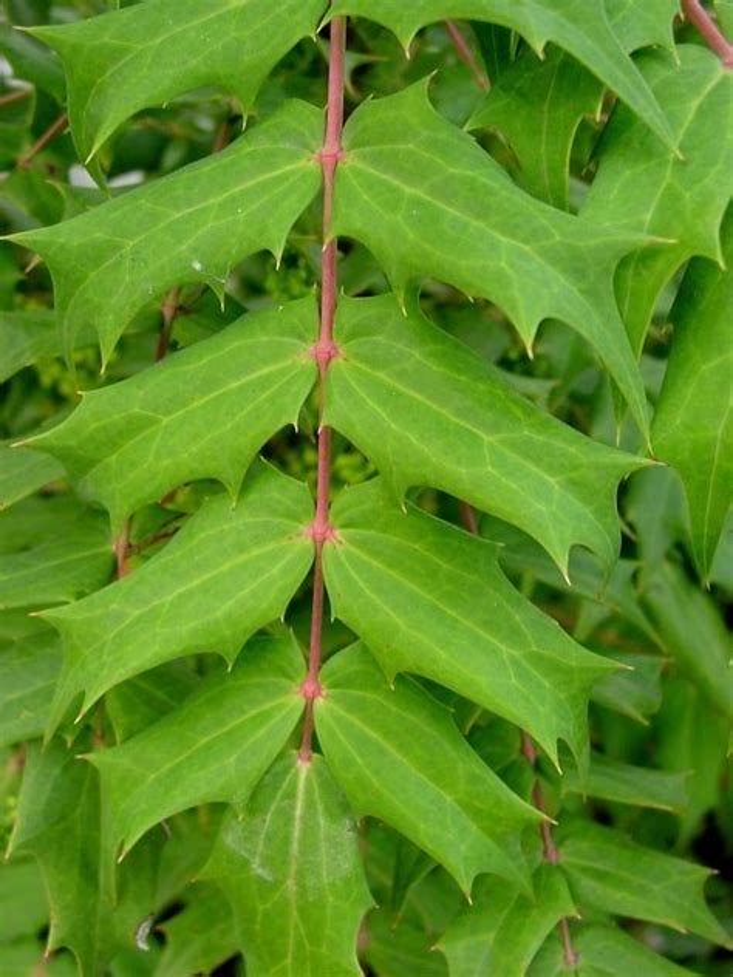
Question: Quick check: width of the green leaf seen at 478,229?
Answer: 0.034 metres

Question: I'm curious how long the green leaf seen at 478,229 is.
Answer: 0.090 metres

